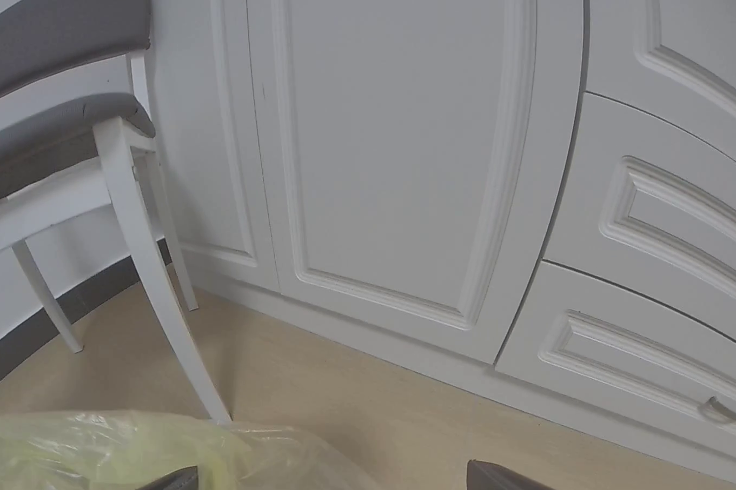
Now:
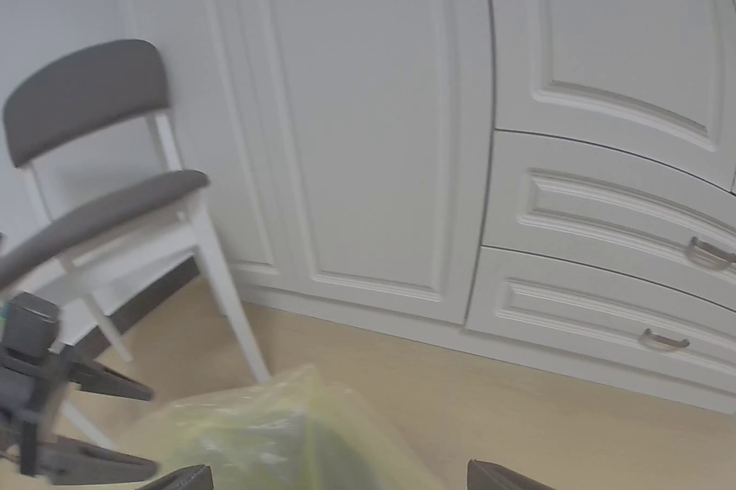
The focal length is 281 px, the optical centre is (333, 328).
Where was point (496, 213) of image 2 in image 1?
[570, 215]
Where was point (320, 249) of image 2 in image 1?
[311, 240]
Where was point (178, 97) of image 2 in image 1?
[162, 38]
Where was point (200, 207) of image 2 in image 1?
[119, 148]
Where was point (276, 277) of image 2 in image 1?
[253, 271]
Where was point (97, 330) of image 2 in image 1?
[43, 314]
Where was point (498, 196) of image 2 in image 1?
[578, 191]
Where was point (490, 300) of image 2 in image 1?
[535, 337]
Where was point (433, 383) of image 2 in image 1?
[441, 437]
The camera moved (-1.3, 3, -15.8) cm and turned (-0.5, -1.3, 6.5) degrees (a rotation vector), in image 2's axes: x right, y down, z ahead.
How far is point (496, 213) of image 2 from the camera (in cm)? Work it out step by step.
Same point in image 1: (570, 215)
Lens distortion: too large to triangulate
Depth by eye ≈ 37.7 cm
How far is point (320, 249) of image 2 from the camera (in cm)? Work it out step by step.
Same point in image 1: (311, 240)
Lens distortion: small
Without the rotation = (311, 240) rotated by (0.5, 1.3, -6.5) degrees = (307, 240)
Disparity in x = 307 - 320 = -13 px
Pixels from centre = 307 - 333 = -26 px
Depth = (focal length · move right - pixels from centre · move ahead) / disparity = (281 · (-1.3) - (-26) · (-15.8)) / (-13) = (-365.3 - 410.8) / (-13) = -776.1 / (-13) = 59.7 cm
